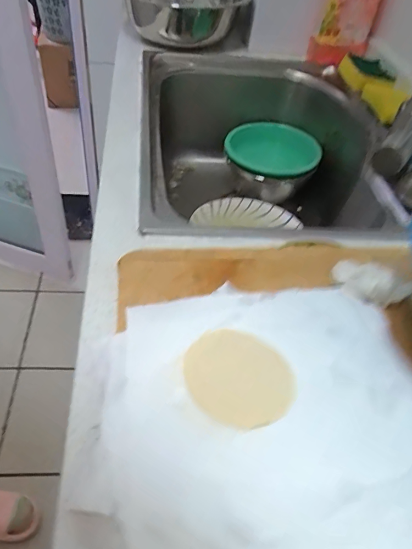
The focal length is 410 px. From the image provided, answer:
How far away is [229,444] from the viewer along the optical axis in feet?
0.886

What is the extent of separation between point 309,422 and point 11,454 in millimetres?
995

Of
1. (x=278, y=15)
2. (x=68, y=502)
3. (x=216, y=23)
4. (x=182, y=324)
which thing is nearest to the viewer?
(x=68, y=502)

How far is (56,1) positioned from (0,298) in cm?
129.6

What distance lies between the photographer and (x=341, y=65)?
83.7 centimetres

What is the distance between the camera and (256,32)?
41.79 inches

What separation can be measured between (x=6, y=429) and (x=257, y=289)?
981mm

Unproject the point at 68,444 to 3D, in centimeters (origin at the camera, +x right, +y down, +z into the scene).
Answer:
(-10.0, 12.5, 28.6)

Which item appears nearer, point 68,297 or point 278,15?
point 278,15

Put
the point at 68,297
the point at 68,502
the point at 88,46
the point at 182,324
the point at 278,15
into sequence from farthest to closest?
the point at 68,297 > the point at 88,46 > the point at 278,15 > the point at 182,324 > the point at 68,502

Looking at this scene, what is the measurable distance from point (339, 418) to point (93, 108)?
3.683ft

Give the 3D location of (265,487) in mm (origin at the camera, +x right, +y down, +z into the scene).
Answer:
(37, 134, 251)

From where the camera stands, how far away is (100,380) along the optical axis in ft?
1.006

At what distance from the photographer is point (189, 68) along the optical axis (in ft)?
2.741

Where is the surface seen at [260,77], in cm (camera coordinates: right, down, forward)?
(11.0, -40.1, 89.0)

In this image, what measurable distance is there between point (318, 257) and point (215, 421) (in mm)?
212

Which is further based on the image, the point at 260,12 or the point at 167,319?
the point at 260,12

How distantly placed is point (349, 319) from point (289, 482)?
0.155 m

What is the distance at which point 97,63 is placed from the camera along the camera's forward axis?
3.492 ft

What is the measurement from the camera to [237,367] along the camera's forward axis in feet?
1.021

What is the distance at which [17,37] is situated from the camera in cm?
85.9

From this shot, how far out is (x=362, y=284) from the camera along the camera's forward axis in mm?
376
